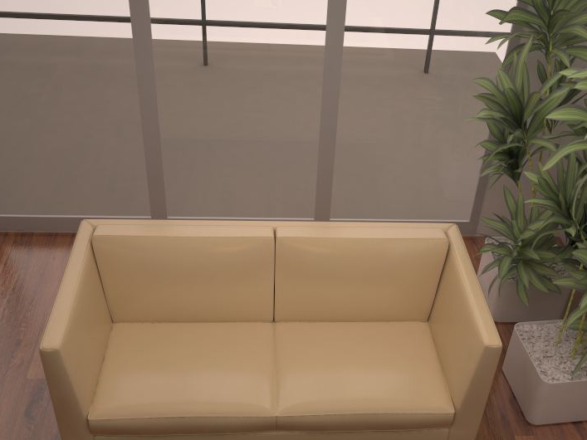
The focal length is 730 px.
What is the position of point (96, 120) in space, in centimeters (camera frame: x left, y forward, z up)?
(111, 427, 55)

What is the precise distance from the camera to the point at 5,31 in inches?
156

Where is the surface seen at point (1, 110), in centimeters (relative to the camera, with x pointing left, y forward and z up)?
(161, 422, 60)

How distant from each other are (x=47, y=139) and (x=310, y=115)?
1504 mm

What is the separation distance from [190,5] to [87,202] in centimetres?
140

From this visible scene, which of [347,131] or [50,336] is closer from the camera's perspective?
[50,336]

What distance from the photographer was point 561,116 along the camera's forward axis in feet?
8.89

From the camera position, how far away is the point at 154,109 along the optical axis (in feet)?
13.9

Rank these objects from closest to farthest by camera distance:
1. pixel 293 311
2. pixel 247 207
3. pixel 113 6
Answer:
1. pixel 293 311
2. pixel 113 6
3. pixel 247 207

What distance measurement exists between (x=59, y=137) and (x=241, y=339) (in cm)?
177

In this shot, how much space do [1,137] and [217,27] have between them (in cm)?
140

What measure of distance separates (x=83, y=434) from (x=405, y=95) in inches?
99.1

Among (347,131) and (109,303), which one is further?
(347,131)

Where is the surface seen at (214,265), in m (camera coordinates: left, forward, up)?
(0.35, 3.31, -0.20)

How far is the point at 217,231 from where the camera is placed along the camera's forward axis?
3.33 metres

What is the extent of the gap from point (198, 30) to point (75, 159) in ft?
3.58

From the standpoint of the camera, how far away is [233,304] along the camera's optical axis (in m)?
3.40

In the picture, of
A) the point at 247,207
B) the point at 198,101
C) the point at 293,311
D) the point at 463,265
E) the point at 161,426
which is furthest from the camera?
the point at 247,207

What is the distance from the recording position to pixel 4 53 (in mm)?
4036

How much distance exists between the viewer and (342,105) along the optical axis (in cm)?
426

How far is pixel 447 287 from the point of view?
333 cm

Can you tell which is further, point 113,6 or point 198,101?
point 198,101

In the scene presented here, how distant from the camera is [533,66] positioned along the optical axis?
4.17 metres
